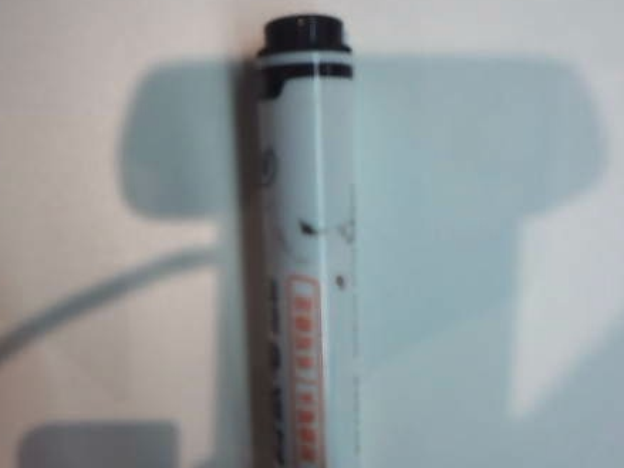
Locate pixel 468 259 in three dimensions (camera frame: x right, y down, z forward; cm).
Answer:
(2.9, 0.5, 12.1)

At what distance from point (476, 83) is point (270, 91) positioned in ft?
0.127

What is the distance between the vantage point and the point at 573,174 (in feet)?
0.394

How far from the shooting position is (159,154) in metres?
0.116

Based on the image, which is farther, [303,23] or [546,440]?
[546,440]

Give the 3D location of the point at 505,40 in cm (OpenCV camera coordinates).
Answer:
(3.4, -3.4, 11.7)

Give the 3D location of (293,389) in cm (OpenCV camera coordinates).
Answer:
(-0.3, 2.6, 10.7)

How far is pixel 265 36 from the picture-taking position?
4.13 inches

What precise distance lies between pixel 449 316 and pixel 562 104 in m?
0.043

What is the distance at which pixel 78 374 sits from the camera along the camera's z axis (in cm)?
12.0

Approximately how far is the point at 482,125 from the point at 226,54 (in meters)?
0.047

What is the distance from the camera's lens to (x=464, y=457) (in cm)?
12.5

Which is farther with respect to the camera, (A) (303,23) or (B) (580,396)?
(B) (580,396)

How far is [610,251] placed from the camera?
0.400ft

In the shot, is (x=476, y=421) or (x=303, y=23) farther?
(x=476, y=421)

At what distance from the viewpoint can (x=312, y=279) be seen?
10.5 cm

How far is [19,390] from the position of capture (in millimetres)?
119

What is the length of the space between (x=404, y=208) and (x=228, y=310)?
3.8cm

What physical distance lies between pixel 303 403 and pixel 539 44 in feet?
0.244

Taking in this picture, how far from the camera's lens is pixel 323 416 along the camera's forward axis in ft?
0.352
